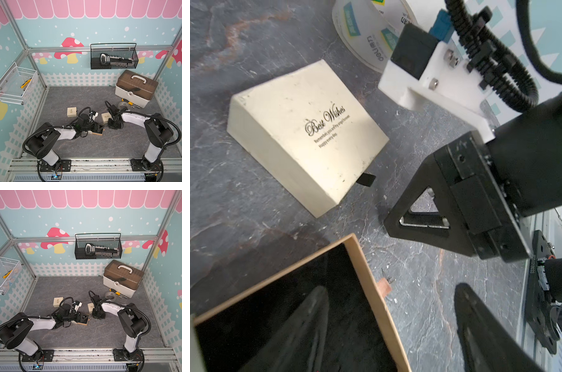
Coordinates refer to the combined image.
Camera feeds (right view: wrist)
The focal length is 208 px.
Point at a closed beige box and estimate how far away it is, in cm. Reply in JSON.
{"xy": [309, 141], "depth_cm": 13.0}
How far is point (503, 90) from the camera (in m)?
0.13
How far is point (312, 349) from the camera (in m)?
0.08
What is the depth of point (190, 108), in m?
0.13
